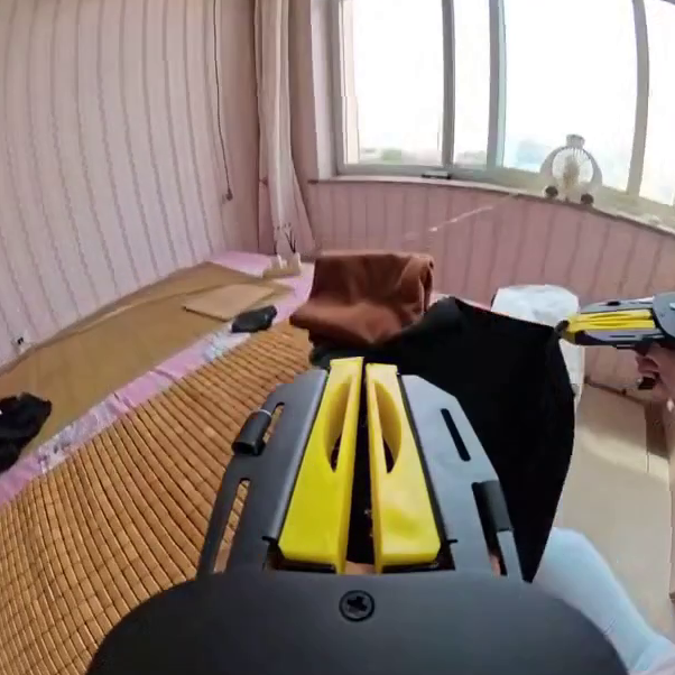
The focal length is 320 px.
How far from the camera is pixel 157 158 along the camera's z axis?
6.239ft

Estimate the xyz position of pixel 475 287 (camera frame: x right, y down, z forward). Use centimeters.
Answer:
(95.6, -35.8, 204.6)

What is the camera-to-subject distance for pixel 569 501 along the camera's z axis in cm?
111.1

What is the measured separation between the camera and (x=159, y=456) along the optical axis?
80.9 centimetres

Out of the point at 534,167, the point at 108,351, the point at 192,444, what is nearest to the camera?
the point at 192,444

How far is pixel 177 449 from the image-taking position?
832mm

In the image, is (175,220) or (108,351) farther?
(175,220)

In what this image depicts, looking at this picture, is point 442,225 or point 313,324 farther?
point 442,225

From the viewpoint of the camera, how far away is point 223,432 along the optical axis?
0.88 meters

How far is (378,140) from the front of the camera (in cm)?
226.7

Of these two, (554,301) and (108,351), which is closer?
(554,301)

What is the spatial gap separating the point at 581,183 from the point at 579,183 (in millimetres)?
14

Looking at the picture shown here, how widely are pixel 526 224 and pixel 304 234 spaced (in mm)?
1738

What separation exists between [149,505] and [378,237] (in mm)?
2217

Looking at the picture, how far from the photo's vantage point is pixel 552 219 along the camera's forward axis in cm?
153.5

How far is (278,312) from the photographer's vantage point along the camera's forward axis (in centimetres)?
149.3

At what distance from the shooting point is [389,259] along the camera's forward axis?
3.011 ft

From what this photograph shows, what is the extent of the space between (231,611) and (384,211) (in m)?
2.43

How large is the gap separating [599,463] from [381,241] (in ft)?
6.85

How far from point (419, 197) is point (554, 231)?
3.022ft

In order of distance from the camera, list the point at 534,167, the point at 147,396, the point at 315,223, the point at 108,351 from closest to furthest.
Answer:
the point at 147,396 → the point at 108,351 → the point at 534,167 → the point at 315,223

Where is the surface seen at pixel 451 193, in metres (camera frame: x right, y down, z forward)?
(0.731, -0.963, 1.881)

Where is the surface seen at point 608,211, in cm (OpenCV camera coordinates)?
(150.8, -75.4, 129.3)
